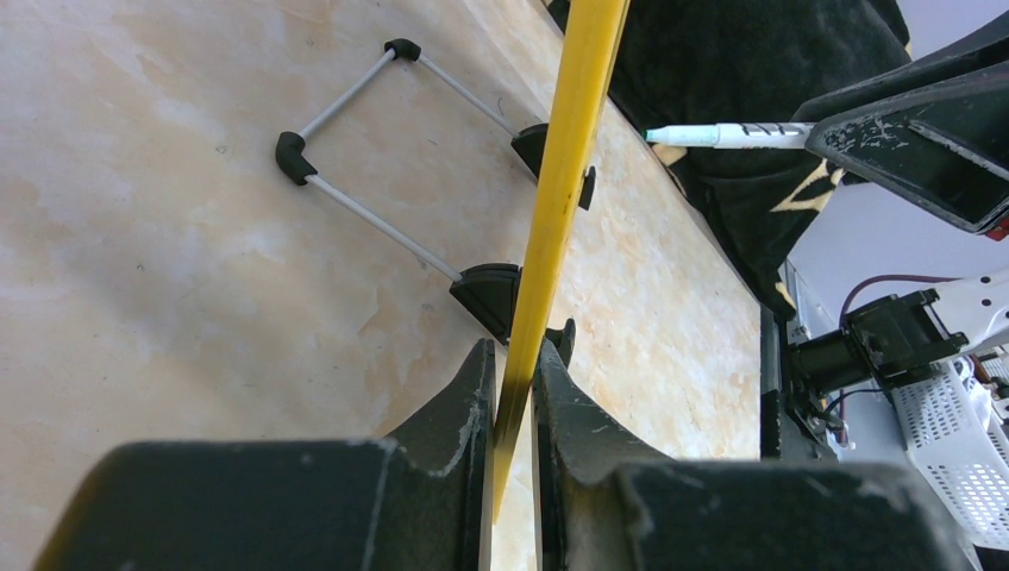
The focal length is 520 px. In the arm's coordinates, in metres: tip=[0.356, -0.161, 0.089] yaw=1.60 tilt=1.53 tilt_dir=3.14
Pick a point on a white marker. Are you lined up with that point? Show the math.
White marker: pixel (726, 136)
Where the gripper would land, going straight down: (381, 435)
Offset right in the picture ≈ 0.067 m
Offset up in the picture ≈ 0.099 m
Picture right, in the arm's axes = (cos(yaw), sin(yaw)) = (cos(1.60), sin(1.60)) = (-0.029, 1.000)
Picture up, in the arm's axes = (-sin(yaw), cos(yaw)) = (-1.000, -0.029)
Move = offset right * picture right + offset up * picture up = 0.067 * (-0.029, 1.000) + 0.099 * (-1.000, -0.029) = (-0.101, 0.064) m
Target = tip + move = (0.356, -0.161) + (-0.101, 0.064) = (0.255, -0.097) m
Distance to move = sqrt((-0.101)^2 + 0.064^2) = 0.120 m
Lined up (within 0.02 m)? 0.120 >= 0.02, so no
